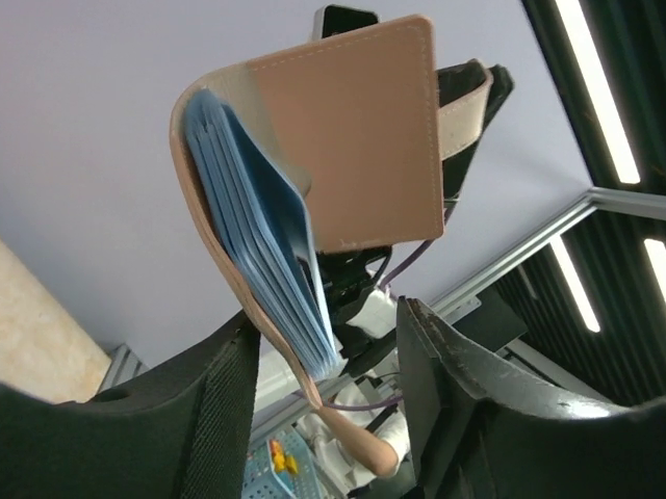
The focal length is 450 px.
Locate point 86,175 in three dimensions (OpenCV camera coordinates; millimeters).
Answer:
(-384, -116, 699)

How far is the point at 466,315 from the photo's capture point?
3.384ft

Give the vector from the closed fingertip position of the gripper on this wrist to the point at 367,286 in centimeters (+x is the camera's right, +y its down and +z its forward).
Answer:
(2.9, 1.2, 23.4)

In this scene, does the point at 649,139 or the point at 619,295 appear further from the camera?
the point at 619,295

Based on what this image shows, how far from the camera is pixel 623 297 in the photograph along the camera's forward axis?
315.5 centimetres

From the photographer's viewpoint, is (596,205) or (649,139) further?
(649,139)

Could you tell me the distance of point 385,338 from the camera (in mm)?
592

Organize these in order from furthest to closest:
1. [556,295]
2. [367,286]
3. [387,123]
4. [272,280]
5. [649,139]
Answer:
1. [556,295]
2. [649,139]
3. [367,286]
4. [387,123]
5. [272,280]

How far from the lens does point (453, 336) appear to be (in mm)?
112

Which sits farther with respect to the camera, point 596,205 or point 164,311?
point 596,205

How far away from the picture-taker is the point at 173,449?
0.06m

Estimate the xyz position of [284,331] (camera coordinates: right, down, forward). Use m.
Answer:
(-0.014, 0.023, 0.128)

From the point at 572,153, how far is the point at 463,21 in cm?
34.9

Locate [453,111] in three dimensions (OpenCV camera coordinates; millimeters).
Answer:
(51, -58, 188)

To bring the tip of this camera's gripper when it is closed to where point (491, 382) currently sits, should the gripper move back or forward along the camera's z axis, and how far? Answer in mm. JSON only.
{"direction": "back", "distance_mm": 64}

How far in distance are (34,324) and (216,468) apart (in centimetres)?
63.9

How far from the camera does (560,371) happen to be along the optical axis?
4.55m

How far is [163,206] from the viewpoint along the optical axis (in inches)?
29.09

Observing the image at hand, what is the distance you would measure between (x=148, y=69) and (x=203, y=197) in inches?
26.47

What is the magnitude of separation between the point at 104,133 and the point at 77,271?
0.23 meters

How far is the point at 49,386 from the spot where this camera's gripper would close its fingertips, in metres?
0.55

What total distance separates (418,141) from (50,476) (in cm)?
13.4

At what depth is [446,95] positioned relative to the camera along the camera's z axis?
0.647 ft

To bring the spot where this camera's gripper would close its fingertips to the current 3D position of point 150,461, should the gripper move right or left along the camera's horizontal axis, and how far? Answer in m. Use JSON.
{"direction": "left", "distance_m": 0.023}

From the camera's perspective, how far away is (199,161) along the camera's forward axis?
0.376ft

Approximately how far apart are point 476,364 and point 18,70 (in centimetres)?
78.7

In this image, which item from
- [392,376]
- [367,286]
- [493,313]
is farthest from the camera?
[392,376]
